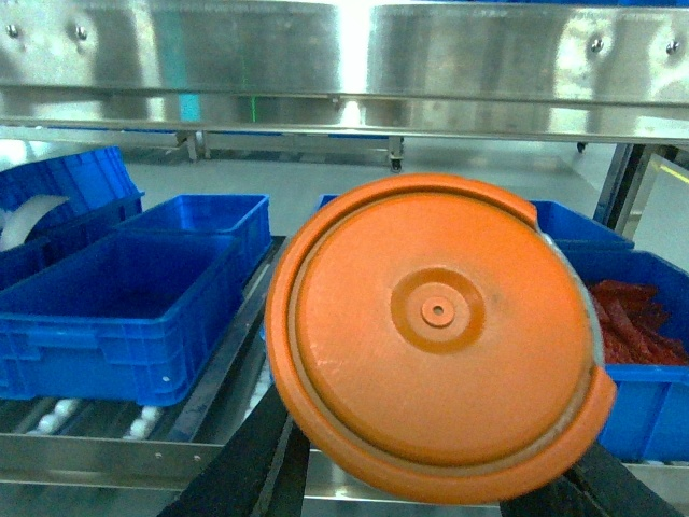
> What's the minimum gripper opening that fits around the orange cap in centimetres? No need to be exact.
5 centimeters.
